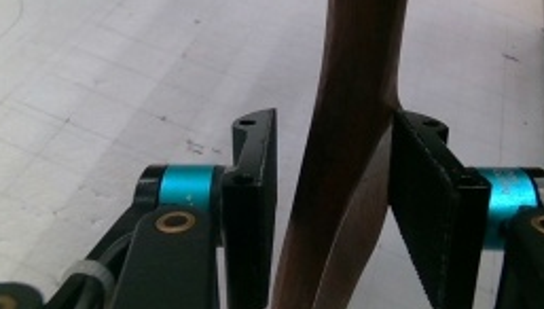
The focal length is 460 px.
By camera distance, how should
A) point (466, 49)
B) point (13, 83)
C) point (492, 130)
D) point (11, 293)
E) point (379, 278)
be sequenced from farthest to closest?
1. point (466, 49)
2. point (492, 130)
3. point (13, 83)
4. point (379, 278)
5. point (11, 293)

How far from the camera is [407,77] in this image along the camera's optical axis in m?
0.250

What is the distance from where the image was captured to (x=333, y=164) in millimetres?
91

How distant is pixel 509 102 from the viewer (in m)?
0.250

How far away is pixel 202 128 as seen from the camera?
0.693ft

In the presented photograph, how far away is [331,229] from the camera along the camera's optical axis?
0.095 meters

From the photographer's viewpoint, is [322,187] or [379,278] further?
[379,278]

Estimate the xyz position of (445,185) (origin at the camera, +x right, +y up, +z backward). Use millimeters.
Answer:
(29, -5, -76)

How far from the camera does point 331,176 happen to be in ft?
0.301

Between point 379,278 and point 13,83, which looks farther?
point 13,83

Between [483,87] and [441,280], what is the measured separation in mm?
206

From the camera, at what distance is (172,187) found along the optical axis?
8.2 cm

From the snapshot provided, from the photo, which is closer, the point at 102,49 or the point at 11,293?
the point at 11,293

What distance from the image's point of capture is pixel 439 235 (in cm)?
8.0

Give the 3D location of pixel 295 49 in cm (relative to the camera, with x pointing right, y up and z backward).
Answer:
(1.3, 5.8, -25.0)

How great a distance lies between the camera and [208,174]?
8.4 cm

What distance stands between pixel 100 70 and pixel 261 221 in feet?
0.565

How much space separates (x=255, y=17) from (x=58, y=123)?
0.121 m

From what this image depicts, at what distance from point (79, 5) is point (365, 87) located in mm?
214

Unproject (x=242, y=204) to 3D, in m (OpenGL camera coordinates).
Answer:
(-0.005, -0.008, -0.078)

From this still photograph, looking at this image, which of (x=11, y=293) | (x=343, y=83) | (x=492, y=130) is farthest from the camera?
(x=492, y=130)

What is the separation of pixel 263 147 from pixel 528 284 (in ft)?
0.163

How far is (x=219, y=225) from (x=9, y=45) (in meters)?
0.196
